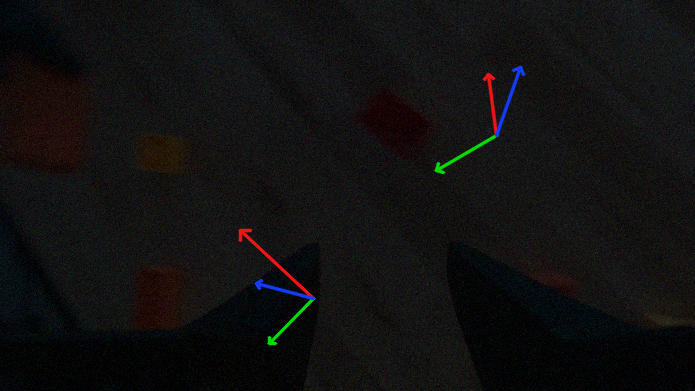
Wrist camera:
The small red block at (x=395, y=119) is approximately 3.1 centimeters in width.
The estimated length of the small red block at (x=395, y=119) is 5.1 centimeters.
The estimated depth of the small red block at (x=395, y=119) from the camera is 25.0 centimeters.
